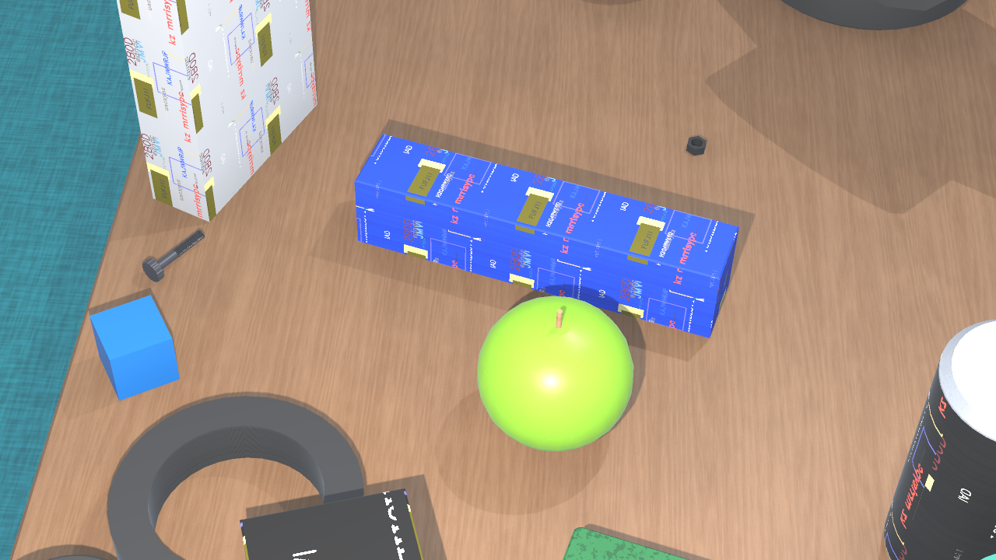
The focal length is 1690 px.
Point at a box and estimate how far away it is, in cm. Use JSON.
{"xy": [545, 234], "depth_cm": 81.3}
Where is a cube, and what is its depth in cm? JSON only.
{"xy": [135, 347], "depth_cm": 77.6}
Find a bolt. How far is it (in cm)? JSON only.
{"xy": [158, 266], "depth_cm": 83.7}
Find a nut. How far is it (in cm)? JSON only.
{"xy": [696, 142], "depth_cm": 91.8}
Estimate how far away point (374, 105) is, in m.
0.936
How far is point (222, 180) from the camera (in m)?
0.868
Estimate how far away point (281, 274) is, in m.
0.850
